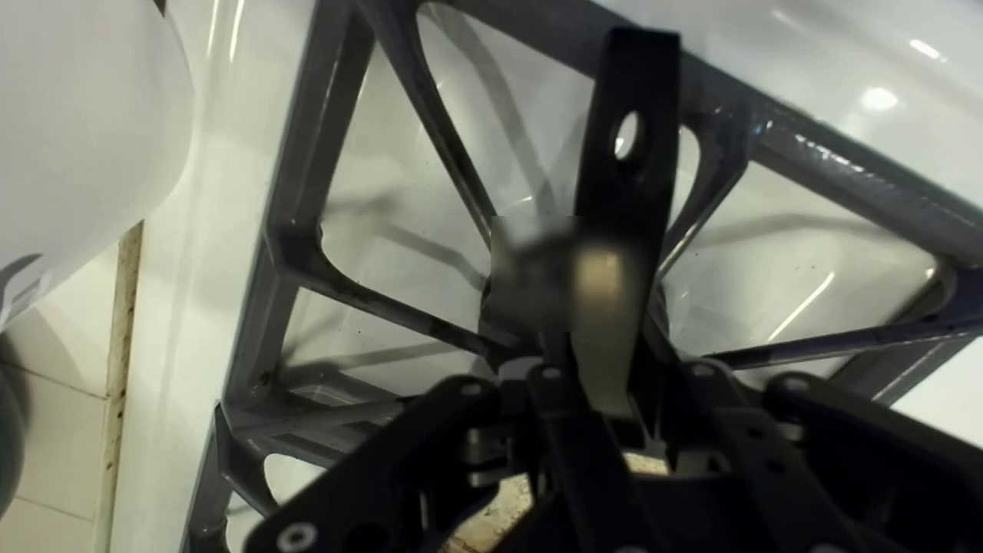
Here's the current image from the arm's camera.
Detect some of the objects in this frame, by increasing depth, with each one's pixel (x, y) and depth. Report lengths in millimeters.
white plastic container: [96, 104]; 162 mm
grey metal stove grate: [258, 415]; 259 mm

